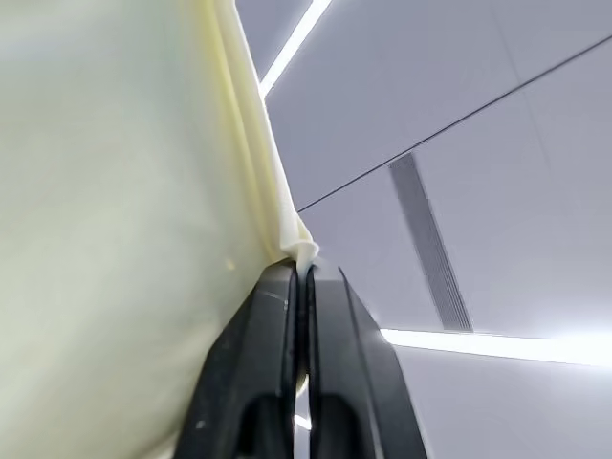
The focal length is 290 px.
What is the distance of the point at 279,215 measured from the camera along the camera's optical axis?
88 millimetres

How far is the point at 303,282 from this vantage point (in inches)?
3.16

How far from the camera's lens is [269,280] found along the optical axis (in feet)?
0.257

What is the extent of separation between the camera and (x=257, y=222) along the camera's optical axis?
9.6 centimetres

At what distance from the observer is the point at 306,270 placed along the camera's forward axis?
0.082 meters

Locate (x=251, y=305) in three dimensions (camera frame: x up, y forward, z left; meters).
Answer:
(-0.014, 0.070, 0.013)

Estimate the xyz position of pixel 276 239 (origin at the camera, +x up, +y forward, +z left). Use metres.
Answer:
(0.002, 0.089, 0.009)

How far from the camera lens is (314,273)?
0.255 feet

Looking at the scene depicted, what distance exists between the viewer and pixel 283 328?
0.213 ft

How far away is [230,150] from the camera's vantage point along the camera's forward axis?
10.4 cm

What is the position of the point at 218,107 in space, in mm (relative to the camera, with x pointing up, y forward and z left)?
(50, 105, 31)

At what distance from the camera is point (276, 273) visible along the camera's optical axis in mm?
82
